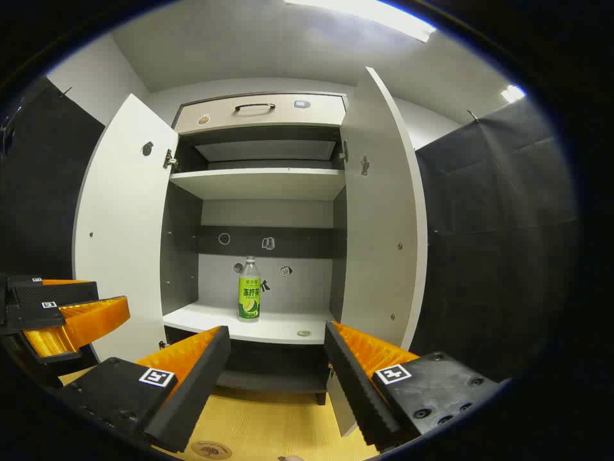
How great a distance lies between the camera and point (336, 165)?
61.9 cm

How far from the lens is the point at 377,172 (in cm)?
30.4

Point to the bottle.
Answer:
[249,291]

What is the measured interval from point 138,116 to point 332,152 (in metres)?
0.60

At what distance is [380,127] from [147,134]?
48.5cm

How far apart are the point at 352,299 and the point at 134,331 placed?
0.48m

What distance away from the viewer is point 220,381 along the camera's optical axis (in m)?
0.40

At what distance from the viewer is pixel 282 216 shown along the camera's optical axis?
2.273 ft

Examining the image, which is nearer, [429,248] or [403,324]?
[403,324]

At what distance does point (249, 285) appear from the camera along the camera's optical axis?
1.668ft

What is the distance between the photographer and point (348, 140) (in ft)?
1.41

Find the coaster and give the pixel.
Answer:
(211, 449)

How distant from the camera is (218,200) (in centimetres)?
68.1

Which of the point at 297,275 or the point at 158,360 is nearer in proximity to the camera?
the point at 158,360

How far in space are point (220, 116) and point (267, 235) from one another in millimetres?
464

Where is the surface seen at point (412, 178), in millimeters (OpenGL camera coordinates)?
(125, 67, -208)

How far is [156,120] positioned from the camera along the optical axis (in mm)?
330

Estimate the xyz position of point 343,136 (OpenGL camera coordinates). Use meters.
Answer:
(0.103, 0.276, -0.475)

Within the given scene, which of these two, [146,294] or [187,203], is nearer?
[146,294]
